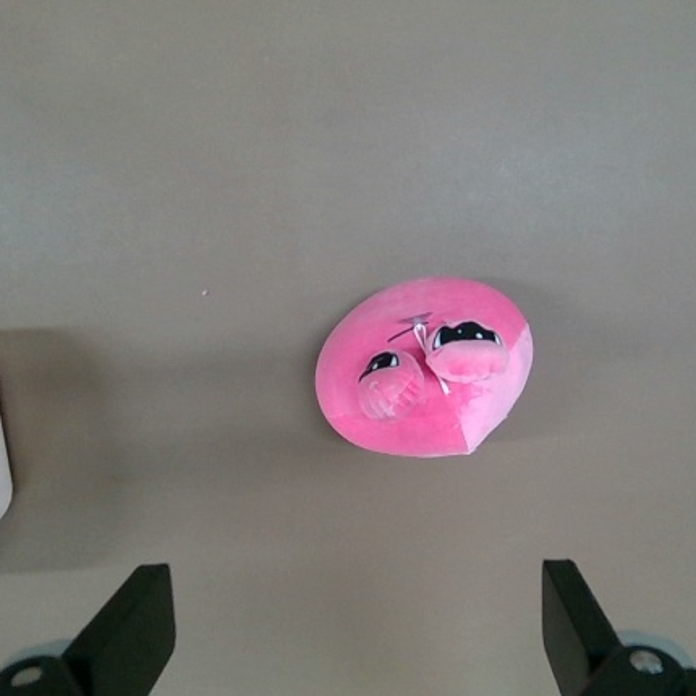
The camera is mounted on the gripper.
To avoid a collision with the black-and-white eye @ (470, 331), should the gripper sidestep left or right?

Left.

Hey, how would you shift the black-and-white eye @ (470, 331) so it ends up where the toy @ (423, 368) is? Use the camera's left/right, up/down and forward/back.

33 mm to the left, 27 mm down and 5 mm forward.

